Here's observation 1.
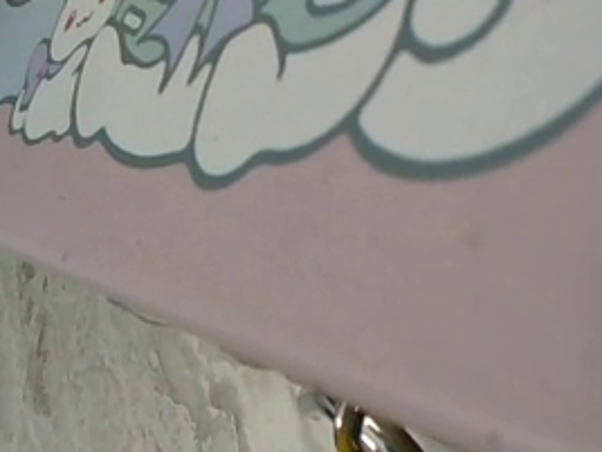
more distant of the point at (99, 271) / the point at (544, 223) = point at (99, 271)
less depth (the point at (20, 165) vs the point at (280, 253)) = point at (280, 253)
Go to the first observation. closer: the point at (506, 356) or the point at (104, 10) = point at (506, 356)
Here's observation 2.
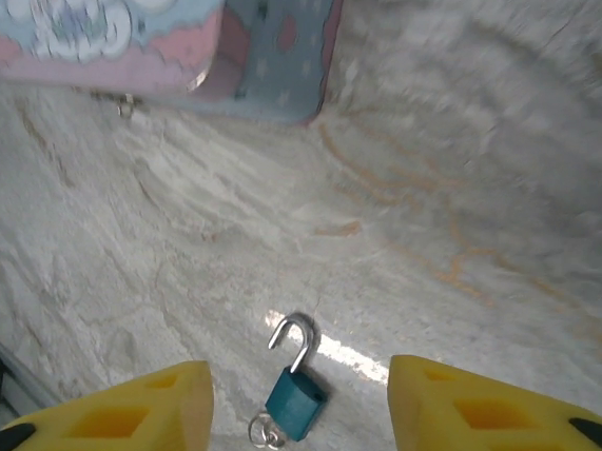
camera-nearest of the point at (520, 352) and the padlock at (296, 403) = point at (520, 352)
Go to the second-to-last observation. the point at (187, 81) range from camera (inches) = 2.6
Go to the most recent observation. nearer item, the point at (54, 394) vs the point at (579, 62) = point at (579, 62)
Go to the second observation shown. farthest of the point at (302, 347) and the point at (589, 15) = point at (302, 347)
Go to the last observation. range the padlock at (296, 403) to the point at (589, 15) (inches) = 7.4
